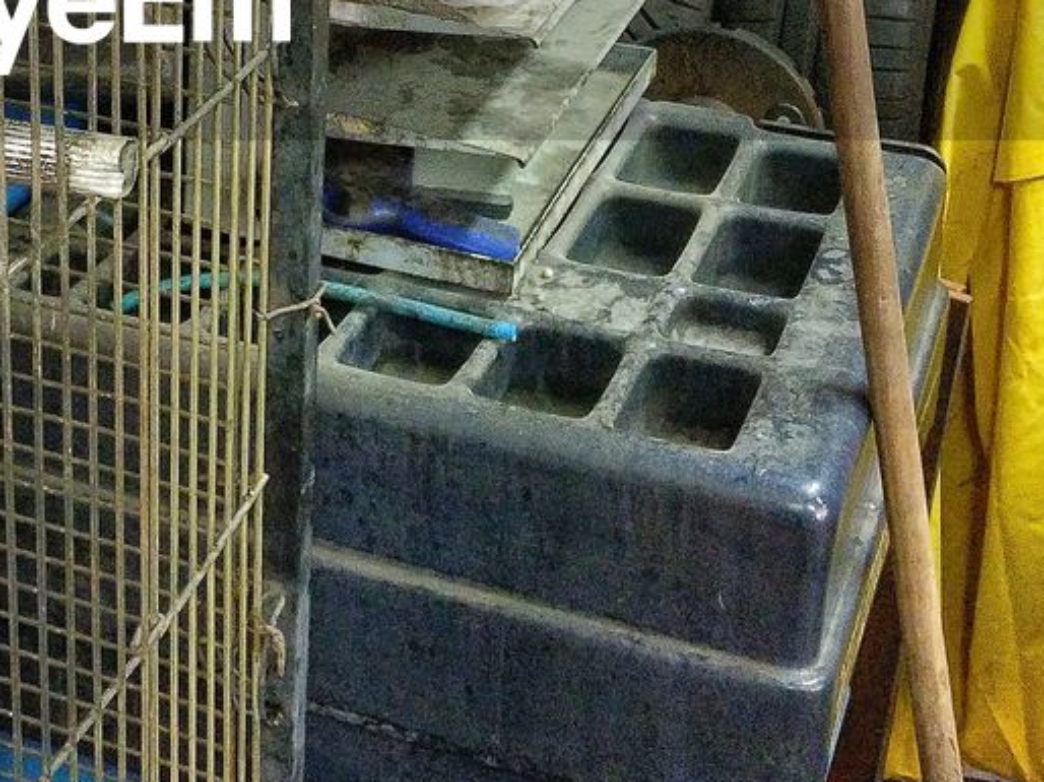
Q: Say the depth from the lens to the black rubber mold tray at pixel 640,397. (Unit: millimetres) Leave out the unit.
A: 1733
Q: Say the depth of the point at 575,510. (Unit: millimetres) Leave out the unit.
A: 1657
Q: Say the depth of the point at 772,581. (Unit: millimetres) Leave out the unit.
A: 1604
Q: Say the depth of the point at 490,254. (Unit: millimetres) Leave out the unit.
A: 1802
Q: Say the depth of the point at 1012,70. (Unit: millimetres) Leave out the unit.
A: 2202
